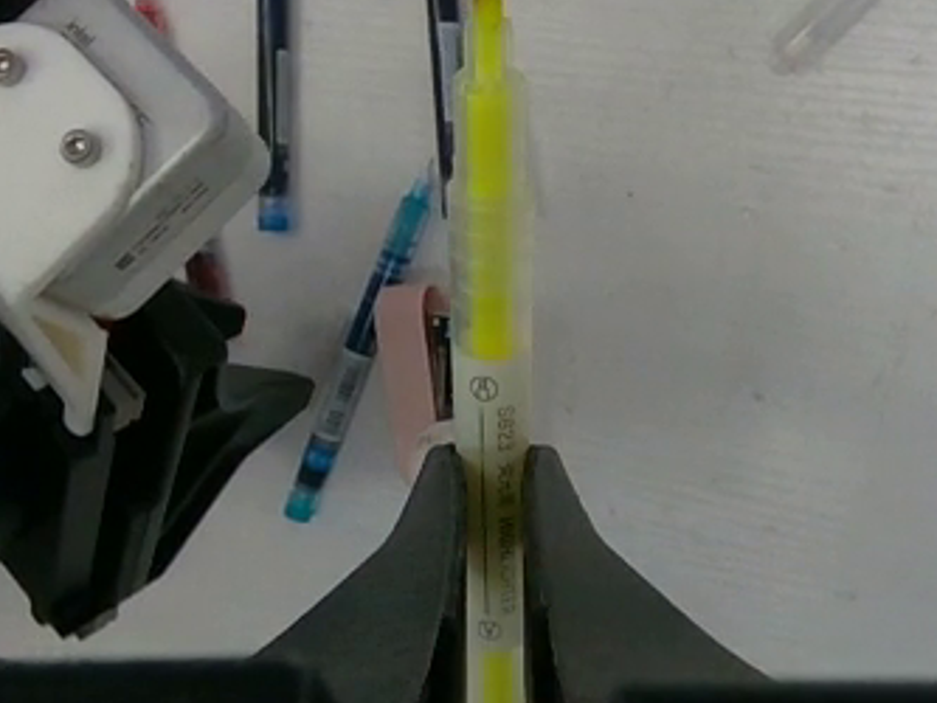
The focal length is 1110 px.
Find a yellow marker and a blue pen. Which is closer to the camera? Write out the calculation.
Yellow marker: at (493, 108), depth ~ 11.9 cm
Blue pen: at (412, 215), depth ~ 34.1 cm
Depths: 11.9 < 34.1
Answer: yellow marker
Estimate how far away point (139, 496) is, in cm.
23.5
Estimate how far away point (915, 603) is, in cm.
30.5
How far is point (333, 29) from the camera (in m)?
0.350
